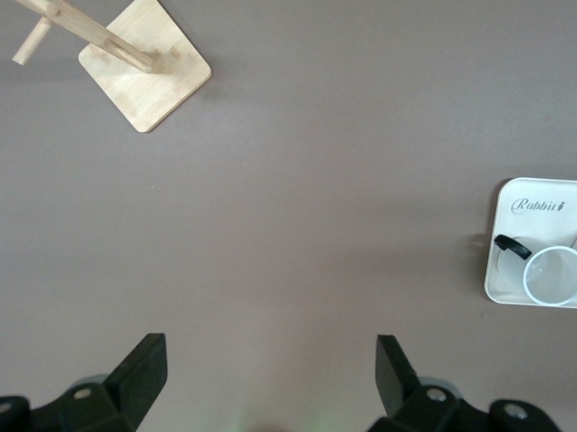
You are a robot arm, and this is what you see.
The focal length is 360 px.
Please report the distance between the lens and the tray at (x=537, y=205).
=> Looks like 59 centimeters.
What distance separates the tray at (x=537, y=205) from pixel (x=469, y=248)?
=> 13 centimeters or so.
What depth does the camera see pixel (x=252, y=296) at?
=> About 64 centimeters from the camera.
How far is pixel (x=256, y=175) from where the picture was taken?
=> Approximately 61 centimeters.
